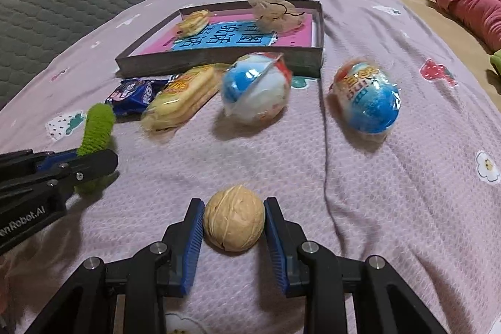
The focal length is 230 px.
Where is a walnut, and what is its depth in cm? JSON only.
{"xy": [233, 218], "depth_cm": 10.1}
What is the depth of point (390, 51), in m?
0.240
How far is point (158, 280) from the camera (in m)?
0.063
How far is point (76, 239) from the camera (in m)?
0.121
